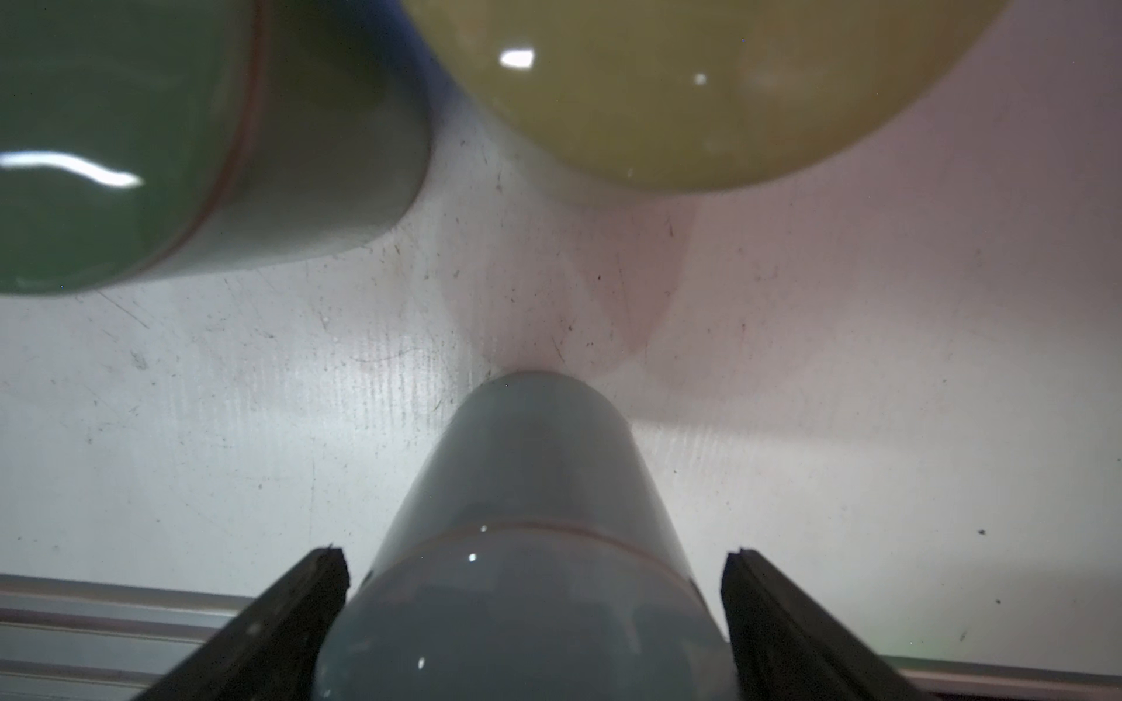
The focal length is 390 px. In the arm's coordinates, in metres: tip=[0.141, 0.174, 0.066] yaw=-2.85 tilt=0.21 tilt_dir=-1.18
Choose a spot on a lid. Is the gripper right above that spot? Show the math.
Lid: at (123, 76)
Spot straight below the gripper: (549, 446)
Error right in the picture ~ -0.053 m
Error up in the picture ~ 0.091 m
Picture right, in the arm's axes = (cos(yaw), sin(yaw)) = (cos(-2.85), sin(-2.85)) = (-0.958, -0.287)
Picture up, in the arm's axes = (-sin(yaw), cos(yaw)) = (0.287, -0.958)
Move = error right * picture right + error up * picture up = -0.053 * (-0.958, -0.287) + 0.091 * (0.287, -0.958) = (0.077, -0.072) m
New position = tip + move = (0.141, 0.174) + (0.077, -0.072) = (0.218, 0.102) m
Distance to move = sqrt(0.077**2 + (-0.072)**2) = 0.105 m
Lined up (within 0.02 m)? 0.105 >= 0.02, so no
